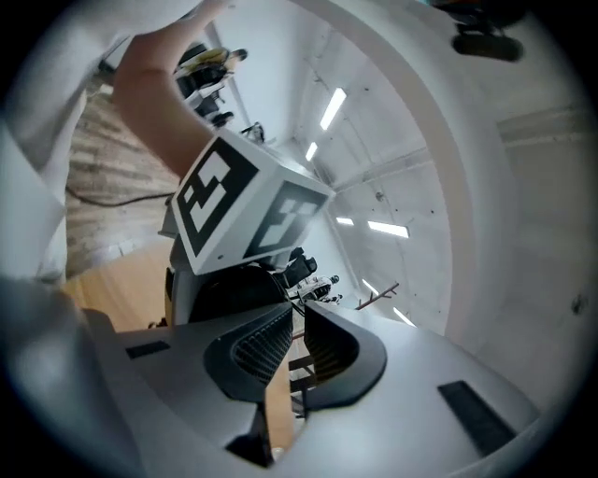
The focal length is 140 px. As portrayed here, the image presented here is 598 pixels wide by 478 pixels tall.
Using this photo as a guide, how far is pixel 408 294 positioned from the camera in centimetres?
321.0

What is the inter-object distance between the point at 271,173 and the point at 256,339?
7.1cm

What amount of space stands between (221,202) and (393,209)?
11.257 ft

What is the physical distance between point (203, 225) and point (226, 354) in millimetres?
56

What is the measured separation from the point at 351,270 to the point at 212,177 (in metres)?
5.555

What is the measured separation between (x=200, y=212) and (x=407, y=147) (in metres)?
2.650

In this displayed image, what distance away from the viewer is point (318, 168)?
14.181 feet

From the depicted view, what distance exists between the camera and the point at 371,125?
202.8cm

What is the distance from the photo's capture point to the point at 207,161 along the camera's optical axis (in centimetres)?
6.6

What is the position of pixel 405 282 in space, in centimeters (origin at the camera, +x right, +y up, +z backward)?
(287.5, -128.4, -322.1)

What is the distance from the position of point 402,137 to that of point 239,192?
2.792 meters

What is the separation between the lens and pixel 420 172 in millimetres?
1754

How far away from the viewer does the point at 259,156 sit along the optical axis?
55mm

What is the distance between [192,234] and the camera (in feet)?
0.207

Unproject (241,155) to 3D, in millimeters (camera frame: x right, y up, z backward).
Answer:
(-27, 37, -58)

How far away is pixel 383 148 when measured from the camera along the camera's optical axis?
2129 millimetres

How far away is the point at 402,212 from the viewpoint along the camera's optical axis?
2.581 meters

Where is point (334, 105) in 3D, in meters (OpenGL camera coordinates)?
(0.576, 2.162, -1.817)
